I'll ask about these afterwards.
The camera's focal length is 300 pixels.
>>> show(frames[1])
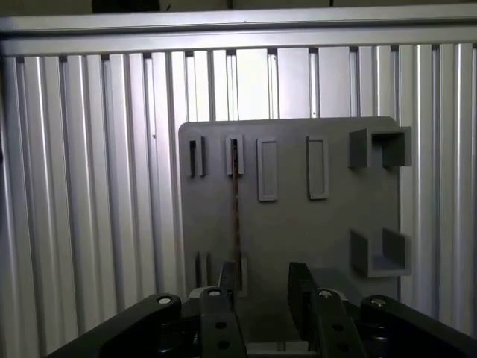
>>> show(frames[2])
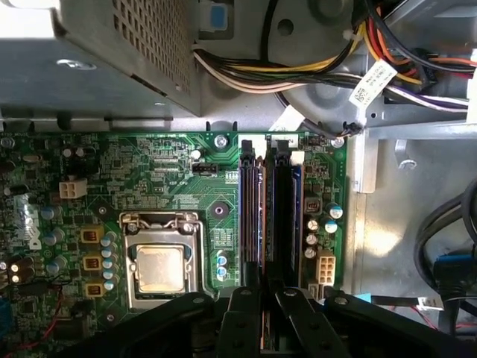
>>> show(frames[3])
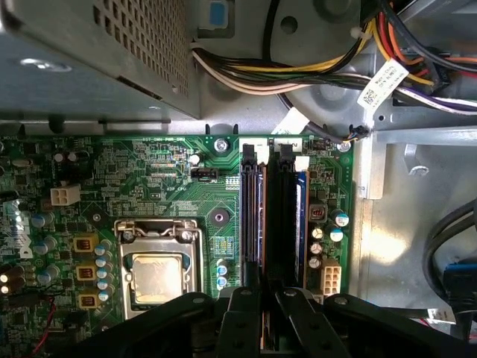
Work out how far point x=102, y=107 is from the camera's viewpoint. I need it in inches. Approx. 4.1 inches
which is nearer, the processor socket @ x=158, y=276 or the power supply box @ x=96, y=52 The power supply box
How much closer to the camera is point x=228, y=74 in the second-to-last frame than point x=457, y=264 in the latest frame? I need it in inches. 1.3 inches
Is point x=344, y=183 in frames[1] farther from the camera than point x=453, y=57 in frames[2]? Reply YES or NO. YES
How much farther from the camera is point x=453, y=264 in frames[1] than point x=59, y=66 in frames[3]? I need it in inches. 9.8 inches
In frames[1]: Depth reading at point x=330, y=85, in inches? Approx. 11.0 inches
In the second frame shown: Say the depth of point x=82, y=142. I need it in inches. Approx. 7.2 inches
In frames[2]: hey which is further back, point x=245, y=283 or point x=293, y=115 Point x=293, y=115
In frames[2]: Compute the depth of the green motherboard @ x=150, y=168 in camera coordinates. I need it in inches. Approx. 7.3 inches
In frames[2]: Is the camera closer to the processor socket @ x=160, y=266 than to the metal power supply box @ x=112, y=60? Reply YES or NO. NO
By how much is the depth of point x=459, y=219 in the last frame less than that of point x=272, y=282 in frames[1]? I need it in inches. 3.7 inches
